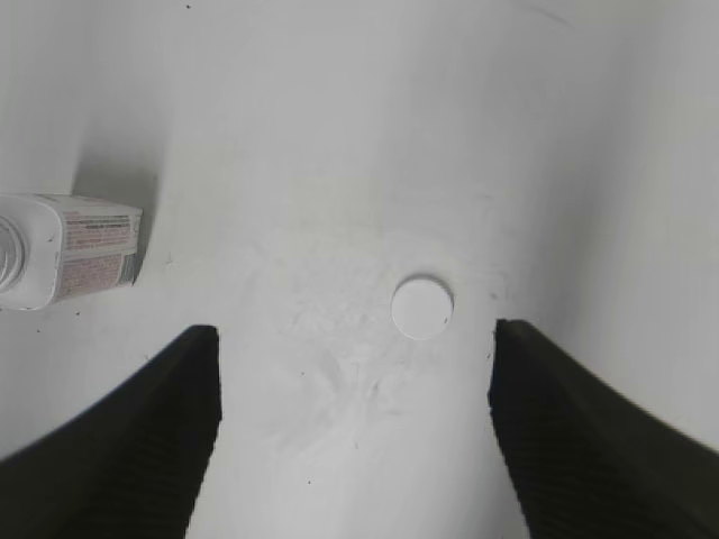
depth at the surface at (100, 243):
32.1 cm
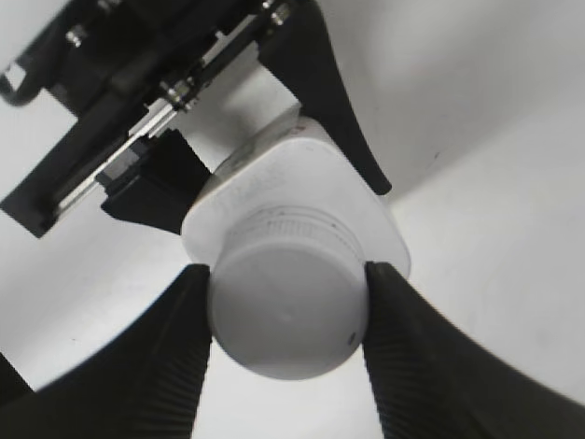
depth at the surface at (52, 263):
26.0 cm
